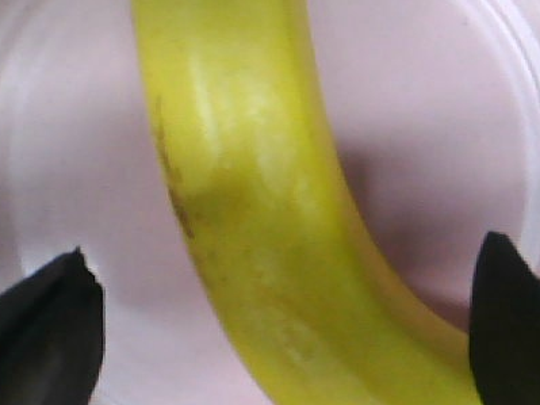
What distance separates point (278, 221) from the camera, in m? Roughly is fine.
It's about 0.13 meters away.
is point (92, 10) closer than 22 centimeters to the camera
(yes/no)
Yes.
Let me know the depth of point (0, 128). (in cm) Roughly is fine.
Close to 16 centimeters.
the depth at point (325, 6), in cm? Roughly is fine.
About 18 centimeters.
